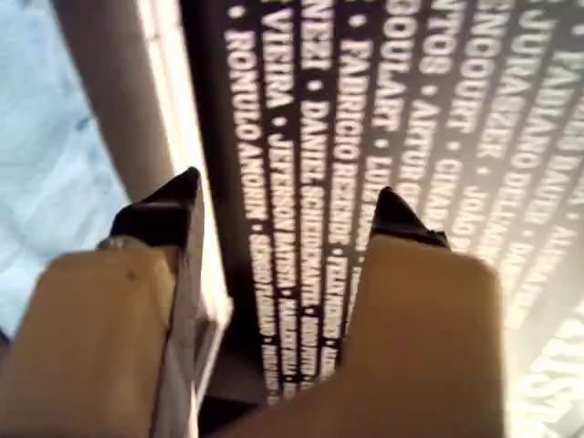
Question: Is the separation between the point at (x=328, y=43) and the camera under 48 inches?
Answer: Yes

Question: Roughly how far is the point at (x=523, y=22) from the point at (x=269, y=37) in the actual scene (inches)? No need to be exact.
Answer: 10 inches

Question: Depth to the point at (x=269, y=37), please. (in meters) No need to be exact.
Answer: 0.53 meters

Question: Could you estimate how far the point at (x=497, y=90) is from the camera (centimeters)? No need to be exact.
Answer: 53 centimeters

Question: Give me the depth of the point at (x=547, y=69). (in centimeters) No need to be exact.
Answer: 50 centimeters

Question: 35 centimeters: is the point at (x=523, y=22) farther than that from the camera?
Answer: Yes

